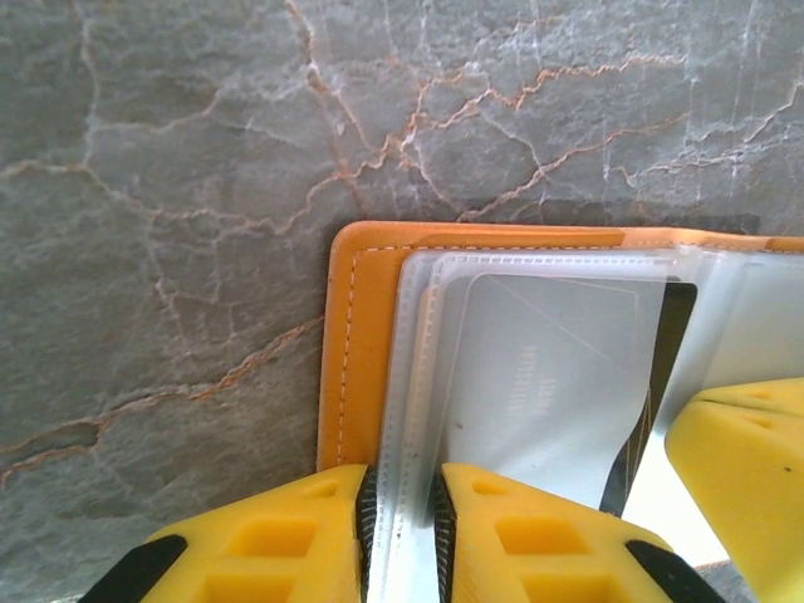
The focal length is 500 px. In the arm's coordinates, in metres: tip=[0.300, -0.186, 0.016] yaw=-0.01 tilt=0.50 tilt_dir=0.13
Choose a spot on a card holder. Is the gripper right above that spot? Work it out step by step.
Card holder: pixel (357, 378)
Where the gripper would land: (399, 481)
Offset right in the picture ≈ -0.006 m
Offset up in the picture ≈ 0.023 m
Picture right, in the arm's axes = (cos(yaw), sin(yaw)) = (cos(-0.01), sin(-0.01)) = (1.000, -0.010)
Picture up, in the arm's axes = (-sin(yaw), cos(yaw)) = (0.010, 1.000)
Move = offset right × picture right + offset up × picture up = -0.006 × (1.000, -0.010) + 0.023 × (0.010, 1.000) = (-0.006, 0.023) m
Goal = tip + move = (0.300, -0.186) + (-0.006, 0.023) = (0.294, -0.163) m
Length of the move = √((-0.006)² + 0.023²) = 0.024 m
Lined up (within 0.02 m)? 0.024 ≥ 0.02, so no
